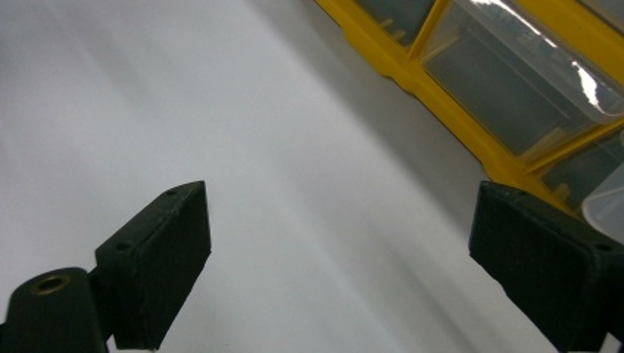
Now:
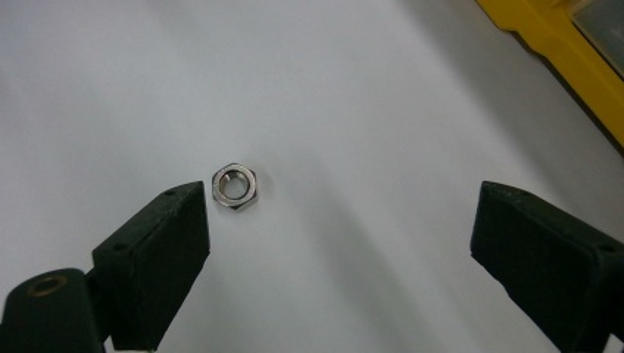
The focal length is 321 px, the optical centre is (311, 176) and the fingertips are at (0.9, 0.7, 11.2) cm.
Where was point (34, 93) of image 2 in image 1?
[26, 154]
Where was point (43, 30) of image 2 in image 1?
[32, 105]
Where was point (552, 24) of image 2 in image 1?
[410, 72]
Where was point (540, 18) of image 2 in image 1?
[402, 68]
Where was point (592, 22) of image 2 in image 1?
[435, 70]
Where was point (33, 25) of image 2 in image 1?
[24, 103]
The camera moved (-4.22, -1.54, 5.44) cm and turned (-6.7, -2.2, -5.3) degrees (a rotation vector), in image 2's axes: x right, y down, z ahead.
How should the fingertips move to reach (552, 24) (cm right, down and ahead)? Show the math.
Match in image 1: (410, 72)
Lens distortion: small
Without the rotation = (410, 72) rotated by (6.7, 2.2, 5.3) degrees = (440, 38)
Shift in x = 440 − 552 = -112 px
Pixels from centre = 440 − 311 = 129 px
Depth = (focal length × move right − pixels from centre × move ahead) ÷ shift = (321 × (-4.22) − 129 × 5.44) ÷ (-112) = (-1354.62 − 701.76) ÷ (-112) = -2056.38 ÷ (-112) = 18.4 cm
Right of the camera ≈ 14.0 cm
Down from the camera ≈ -8.8 cm
Offset = (right, down, depth) − fingertips = (14.0, -8.8, 18.4) − (0.9, 0.7, 11.2) = (13.1, -9.5, 7.2) cm
Would closing now pinch that exact spot? no
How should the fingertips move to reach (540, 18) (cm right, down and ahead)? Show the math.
Match in image 1: (402, 68)
Lens distortion: small
Without the rotation = (402, 68) rotated by (6.7, 2.2, 5.3) degrees = (432, 33)
Shift in x = 432 − 540 = -108 px
Pixels from centre = 432 − 311 = 121 px
Depth = (focal length × move right − pixels from centre × move ahead) ÷ shift = (321 × (-4.22) − 121 × 5.44) ÷ (-108) = (-1354.62 − 658.24) ÷ (-108) = -2012.86 ÷ (-108) = 18.6 cm
Right of the camera ≈ 13.5 cm
Down from the camera ≈ -9.3 cm
Offset = (right, down, depth) − fingertips = (13.5, -9.3, 18.6) − (0.9, 0.7, 11.2) = (12.6, -10.0, 7.4) cm
Would closing now pinch that exact spot? no
